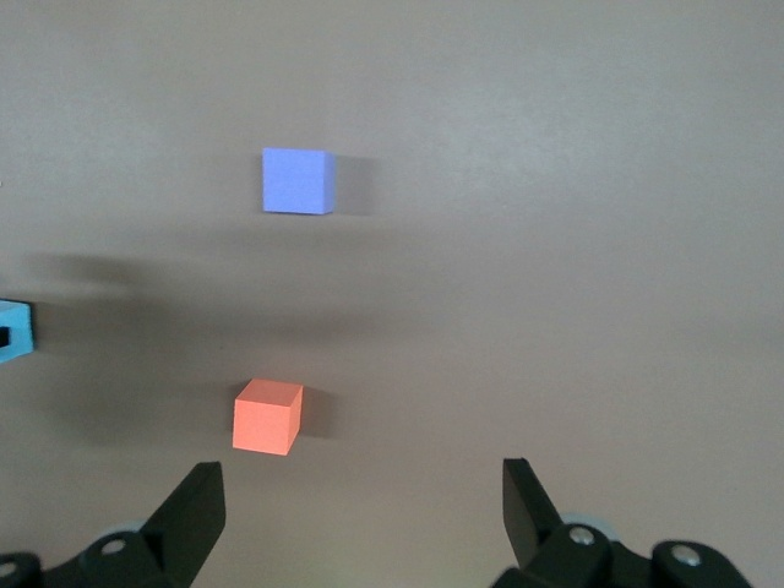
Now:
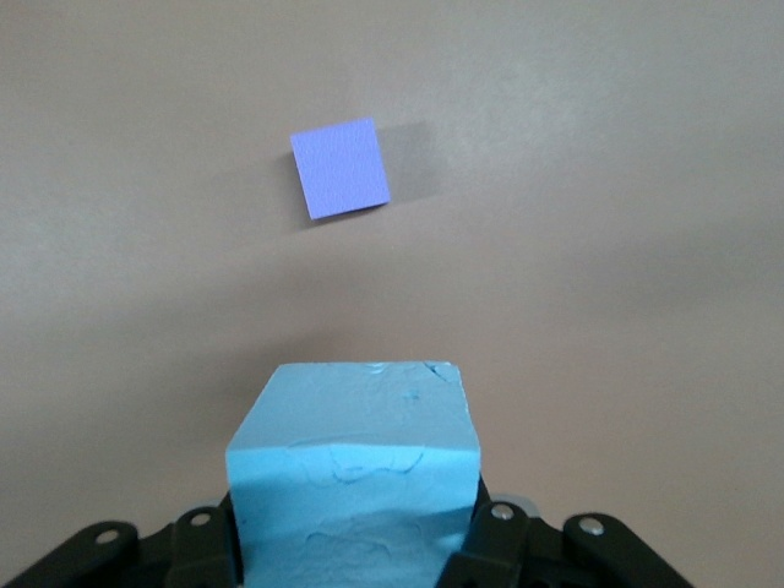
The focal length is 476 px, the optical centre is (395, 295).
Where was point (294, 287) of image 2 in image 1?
[248, 253]
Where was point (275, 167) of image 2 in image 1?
[255, 161]
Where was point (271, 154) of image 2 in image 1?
[254, 152]
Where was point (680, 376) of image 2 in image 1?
[520, 403]
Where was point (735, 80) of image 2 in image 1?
[614, 194]
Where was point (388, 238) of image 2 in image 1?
[326, 237]
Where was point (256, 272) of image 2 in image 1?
[223, 234]
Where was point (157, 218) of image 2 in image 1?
[160, 174]
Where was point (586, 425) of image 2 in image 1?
[440, 419]
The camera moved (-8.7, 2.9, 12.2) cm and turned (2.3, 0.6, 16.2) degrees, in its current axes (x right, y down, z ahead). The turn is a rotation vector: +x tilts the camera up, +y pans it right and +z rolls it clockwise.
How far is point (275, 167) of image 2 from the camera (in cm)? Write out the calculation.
Match in image 1: (255, 161)
Lens distortion: small
Corrected for the turn = (255, 161) rotated by (-2.3, -0.6, -16.2) degrees = (222, 225)
Disparity in y = 225 − 167 = 58 px
Pixels from centre = 225 − 295 = -70 px
Depth = (focal length × move down − pixels from centre × move ahead) / disparity = (476 × 2.9 − (-70) × 12.2) / 58 = (1380.4 − (-854)) / 58 = 2234.4 / 58 = 38.5 cm
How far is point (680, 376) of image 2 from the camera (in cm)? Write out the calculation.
Match in image 1: (520, 403)
Lens distortion: small
Corrected for the turn = (520, 403) rotated by (-2.3, -0.6, -16.2) degrees = (544, 384)
Disparity in x = 544 − 680 = -136 px
Pixels from centre = 544 − 395 = 149 px
Depth = (focal length × move right − pixels from centre × move ahead) / disparity = (476 × (-8.7) − 149 × 12.2) / (-136) = (-4141.2 − 1817.8) / (-136) = -5959 / (-136) = 43.8 cm
